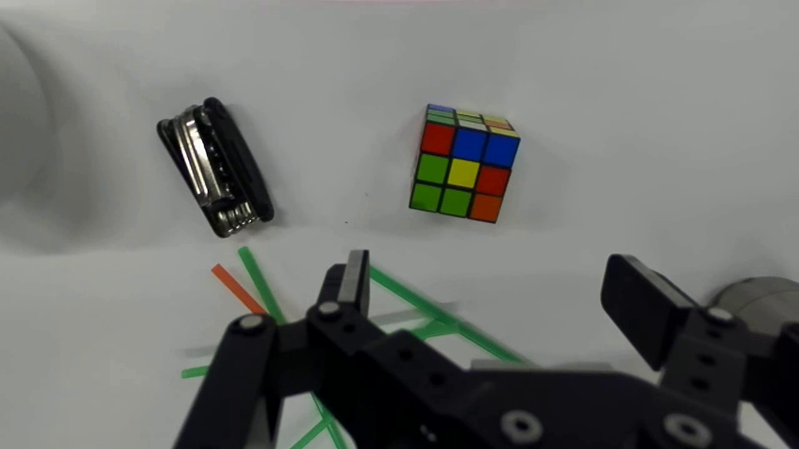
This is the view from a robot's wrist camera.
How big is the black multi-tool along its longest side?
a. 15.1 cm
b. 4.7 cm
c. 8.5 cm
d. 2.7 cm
c. 8.5 cm
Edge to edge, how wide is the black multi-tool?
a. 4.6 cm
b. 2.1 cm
a. 4.6 cm
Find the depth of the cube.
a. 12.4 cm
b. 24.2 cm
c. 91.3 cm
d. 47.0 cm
b. 24.2 cm
